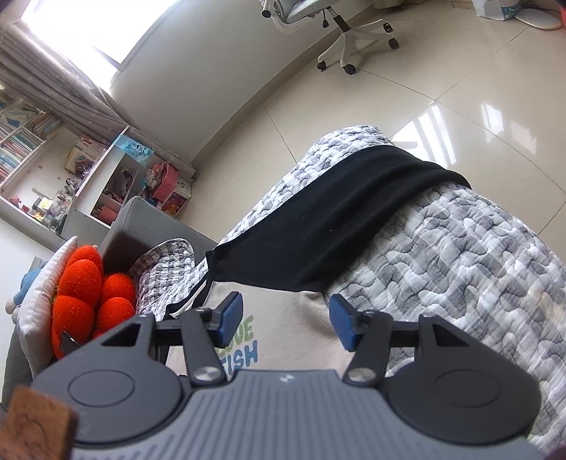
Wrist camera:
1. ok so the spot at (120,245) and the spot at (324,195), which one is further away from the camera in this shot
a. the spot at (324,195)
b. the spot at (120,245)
b. the spot at (120,245)
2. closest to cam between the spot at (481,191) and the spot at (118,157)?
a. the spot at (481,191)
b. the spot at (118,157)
a. the spot at (481,191)
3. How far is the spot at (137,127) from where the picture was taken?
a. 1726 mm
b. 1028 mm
a. 1726 mm
